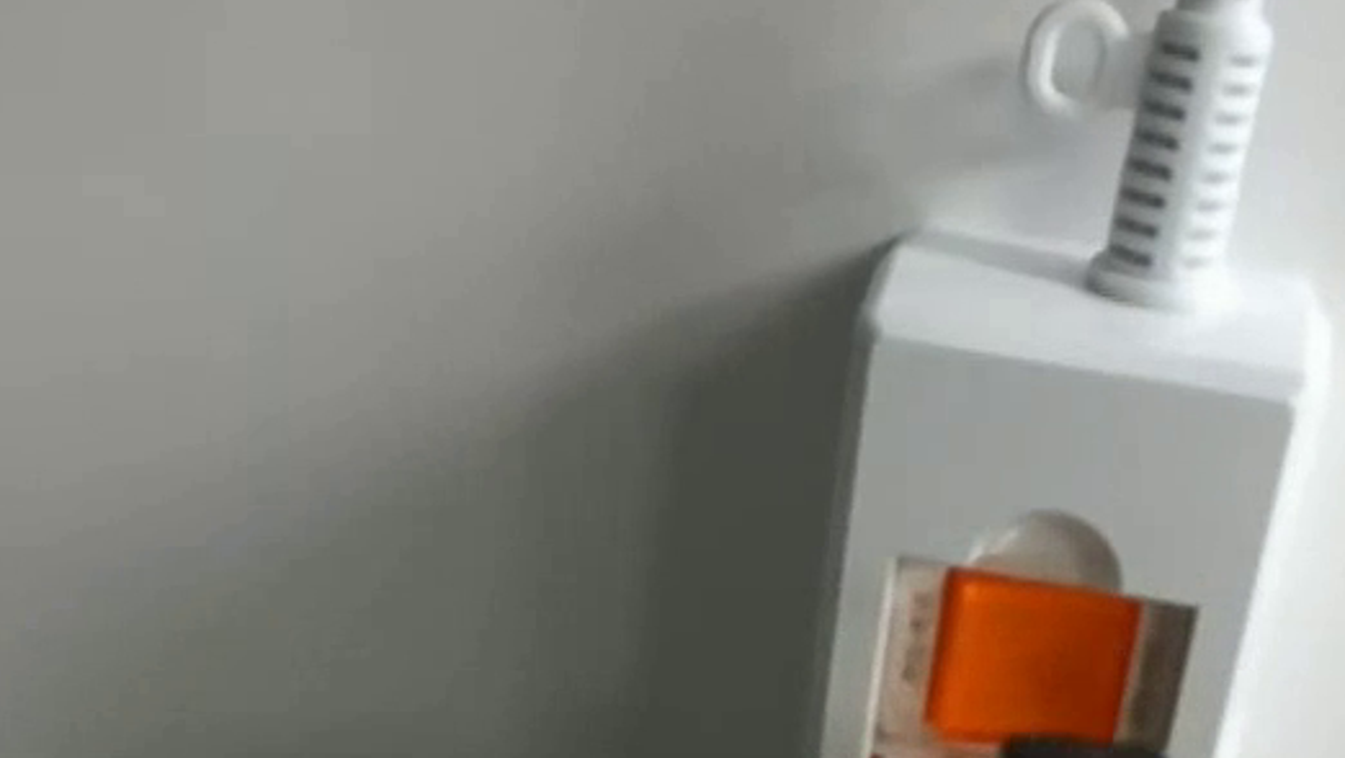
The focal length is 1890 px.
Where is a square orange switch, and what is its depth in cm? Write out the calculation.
Pixel: (1034, 640)
Opposite edges: (935, 651), (1130, 683)
Span in the image = √((1130 − 935)² + (683 − 651)²) = 198 px
Physical span ≈ 2.2 cm
Depth = focal length × physical span / span in the image = 1890 × 2.2 / 198 = 21.0 cm
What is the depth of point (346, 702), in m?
0.281
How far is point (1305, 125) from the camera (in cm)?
21.6
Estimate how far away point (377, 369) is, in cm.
25.6
